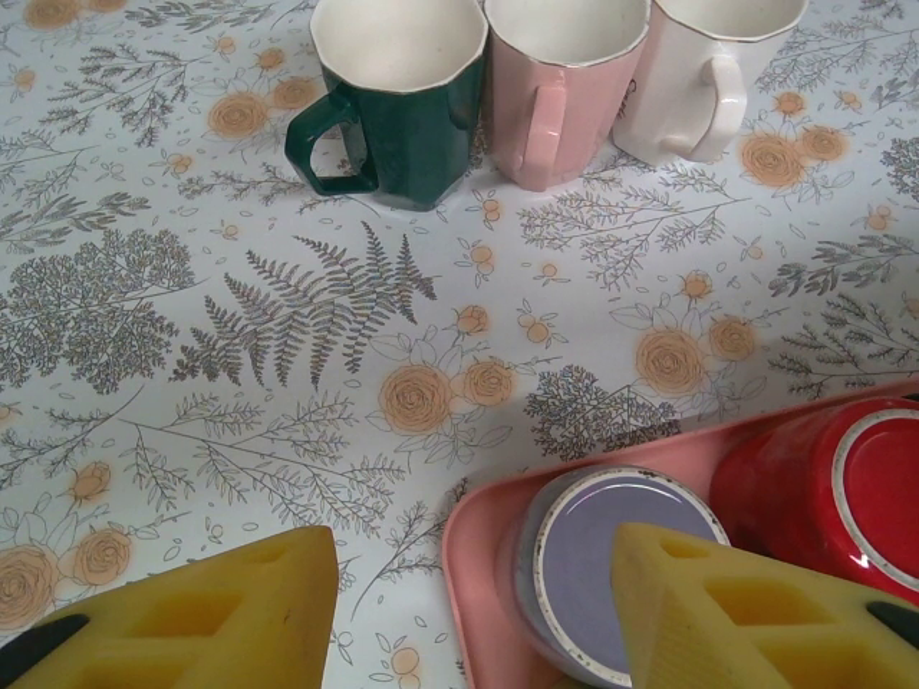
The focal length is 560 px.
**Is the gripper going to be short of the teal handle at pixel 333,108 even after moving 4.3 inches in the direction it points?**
yes

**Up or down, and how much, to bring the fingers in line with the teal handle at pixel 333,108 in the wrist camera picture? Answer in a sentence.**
You need 2.3 inches up.

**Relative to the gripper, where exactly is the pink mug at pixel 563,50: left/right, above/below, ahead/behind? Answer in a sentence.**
It's 2.1 inches right, 3.3 inches up and 11.2 inches forward.

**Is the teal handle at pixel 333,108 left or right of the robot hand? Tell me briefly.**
From what I can see, left.

